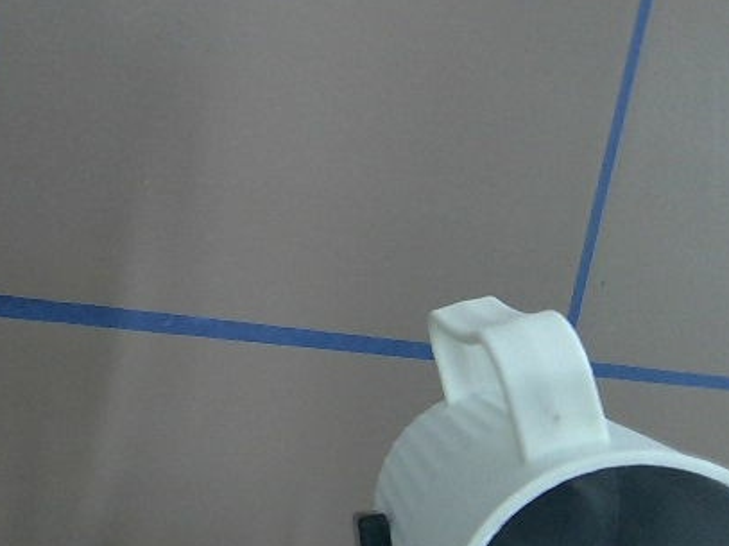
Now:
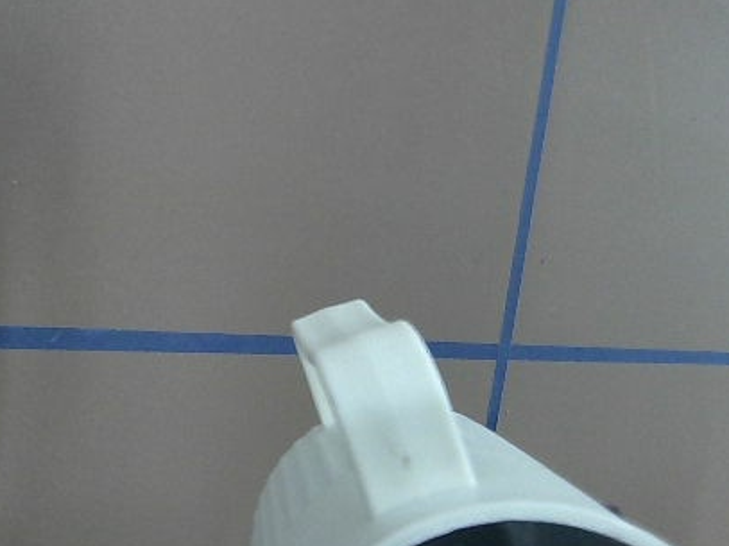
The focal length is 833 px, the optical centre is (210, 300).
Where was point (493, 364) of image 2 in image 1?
hidden
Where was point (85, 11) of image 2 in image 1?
[218, 35]
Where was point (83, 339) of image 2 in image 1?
[192, 326]
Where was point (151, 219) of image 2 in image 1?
[258, 222]
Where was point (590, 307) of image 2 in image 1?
[643, 330]
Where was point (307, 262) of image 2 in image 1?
[390, 270]
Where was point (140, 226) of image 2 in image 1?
[249, 228]
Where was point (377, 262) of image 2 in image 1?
[452, 275]
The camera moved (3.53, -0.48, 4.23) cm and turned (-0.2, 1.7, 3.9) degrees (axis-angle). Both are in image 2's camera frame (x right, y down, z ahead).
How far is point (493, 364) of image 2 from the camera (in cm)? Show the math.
In image 1: hidden, so can't triangulate
Depth by eye ≈ 49.9 cm
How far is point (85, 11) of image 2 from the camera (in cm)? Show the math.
In image 1: (218, 35)
Lens distortion: small
Corrected for the turn = (218, 35) rotated by (0.2, -1.7, -3.9) degrees = (175, 33)
Shift in x = 175 - 85 = 90 px
Pixels from centre = 175 - 210 = -35 px
Depth = (focal length * move right - pixels from centre * move ahead) / shift = (833 * 3.53 - (-35) * 4.23) / 90 = (2940.49 - (-148.05)) / 90 = 3088.54 / 90 = 34.3 cm
